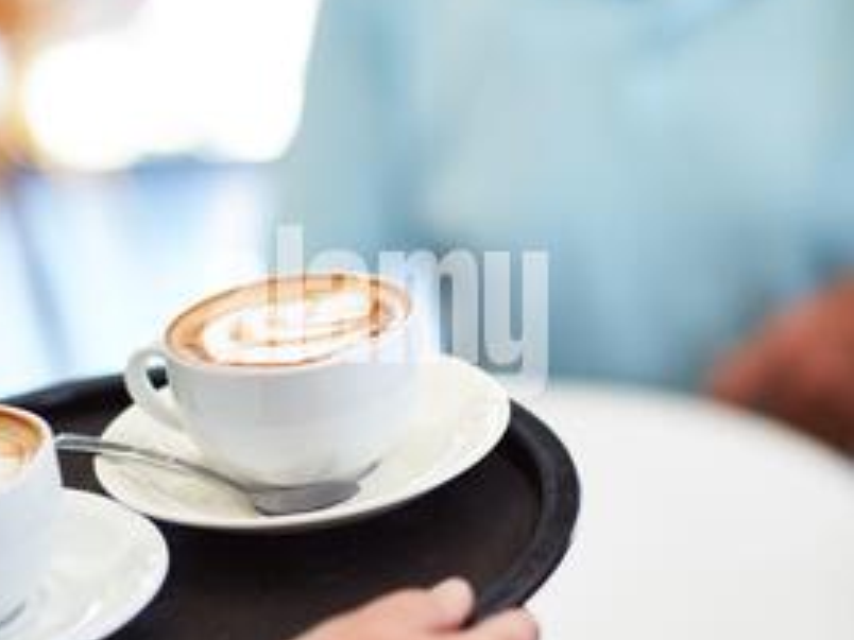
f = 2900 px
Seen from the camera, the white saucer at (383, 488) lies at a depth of 1.111 m.
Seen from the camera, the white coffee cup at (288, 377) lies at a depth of 1.072 m.
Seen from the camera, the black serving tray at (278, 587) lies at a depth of 1.097 m.
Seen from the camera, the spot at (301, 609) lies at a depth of 1.091 m.
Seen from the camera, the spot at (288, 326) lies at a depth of 1.121 m.
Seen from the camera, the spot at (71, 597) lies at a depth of 1.069 m.
